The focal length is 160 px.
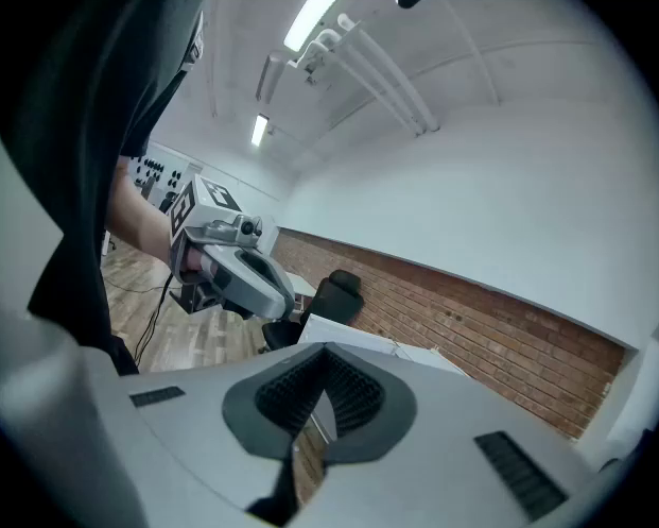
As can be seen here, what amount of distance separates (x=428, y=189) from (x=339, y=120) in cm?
211.5

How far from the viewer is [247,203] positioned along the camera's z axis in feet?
13.328

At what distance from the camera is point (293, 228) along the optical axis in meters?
3.231

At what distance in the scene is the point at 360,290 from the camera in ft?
4.932

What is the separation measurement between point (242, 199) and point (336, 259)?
3653 mm

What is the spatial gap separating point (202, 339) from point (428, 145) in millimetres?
2865

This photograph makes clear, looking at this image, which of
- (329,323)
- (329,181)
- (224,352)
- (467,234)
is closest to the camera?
(329,323)

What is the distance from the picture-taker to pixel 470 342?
2.200 feet

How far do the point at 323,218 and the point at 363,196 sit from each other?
0.779m

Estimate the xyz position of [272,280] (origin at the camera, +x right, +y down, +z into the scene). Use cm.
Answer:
(-6.0, 1.8, 16.2)

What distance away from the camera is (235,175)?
3643mm

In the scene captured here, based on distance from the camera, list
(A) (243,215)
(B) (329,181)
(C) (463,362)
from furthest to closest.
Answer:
(B) (329,181) → (C) (463,362) → (A) (243,215)

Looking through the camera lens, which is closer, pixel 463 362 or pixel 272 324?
pixel 463 362

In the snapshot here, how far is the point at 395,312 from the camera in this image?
1143 millimetres

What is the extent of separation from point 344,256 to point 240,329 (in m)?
1.510

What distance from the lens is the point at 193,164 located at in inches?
118.54

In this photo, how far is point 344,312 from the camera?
4.708ft

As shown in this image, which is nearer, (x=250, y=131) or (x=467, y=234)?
(x=467, y=234)

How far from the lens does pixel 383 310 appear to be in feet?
4.046

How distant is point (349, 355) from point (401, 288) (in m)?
1.220

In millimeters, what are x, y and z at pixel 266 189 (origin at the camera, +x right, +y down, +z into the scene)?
(-1790, -2122, 4167)

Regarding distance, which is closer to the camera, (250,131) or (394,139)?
(394,139)

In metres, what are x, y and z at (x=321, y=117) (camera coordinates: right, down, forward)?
(-0.146, -2.488, 2.152)
